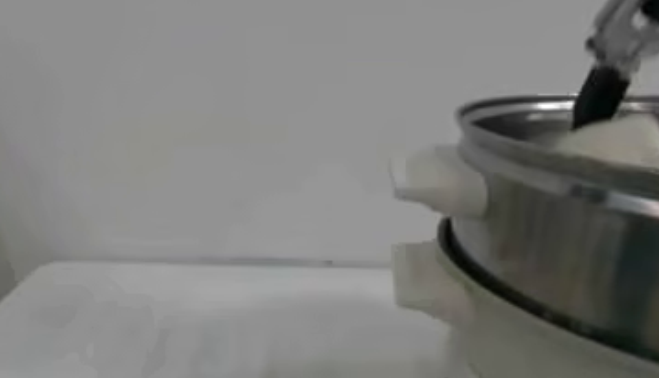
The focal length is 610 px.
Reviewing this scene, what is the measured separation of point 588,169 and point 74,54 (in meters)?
0.547

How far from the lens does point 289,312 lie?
0.579 meters

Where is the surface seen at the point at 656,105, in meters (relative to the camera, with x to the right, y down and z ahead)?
(0.231, -0.058, 0.448)

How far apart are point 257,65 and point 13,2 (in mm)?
255

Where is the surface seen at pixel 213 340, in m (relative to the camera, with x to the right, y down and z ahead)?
(-0.103, 0.135, 0.522)

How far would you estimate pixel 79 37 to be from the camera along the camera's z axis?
623 millimetres

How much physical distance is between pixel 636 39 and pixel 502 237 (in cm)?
13.6

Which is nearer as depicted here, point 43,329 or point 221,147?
point 43,329

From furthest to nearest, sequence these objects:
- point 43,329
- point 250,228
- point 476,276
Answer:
point 250,228
point 43,329
point 476,276

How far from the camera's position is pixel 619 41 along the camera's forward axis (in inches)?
13.33

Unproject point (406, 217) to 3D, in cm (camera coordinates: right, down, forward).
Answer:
(8.5, 3.3, 68.4)

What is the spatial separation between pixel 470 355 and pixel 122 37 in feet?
1.586

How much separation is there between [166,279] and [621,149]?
466mm

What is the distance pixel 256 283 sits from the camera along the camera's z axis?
64.2 cm

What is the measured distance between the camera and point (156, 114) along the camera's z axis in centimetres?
64.6

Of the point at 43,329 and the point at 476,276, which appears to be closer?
the point at 476,276

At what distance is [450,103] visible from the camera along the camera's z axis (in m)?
0.650

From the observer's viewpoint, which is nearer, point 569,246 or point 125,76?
point 569,246

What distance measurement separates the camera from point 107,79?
0.635 m

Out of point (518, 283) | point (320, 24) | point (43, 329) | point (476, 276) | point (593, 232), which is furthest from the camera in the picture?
point (320, 24)

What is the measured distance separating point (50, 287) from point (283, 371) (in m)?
0.294

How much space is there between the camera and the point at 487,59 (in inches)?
25.11

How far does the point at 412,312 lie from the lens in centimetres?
59.0
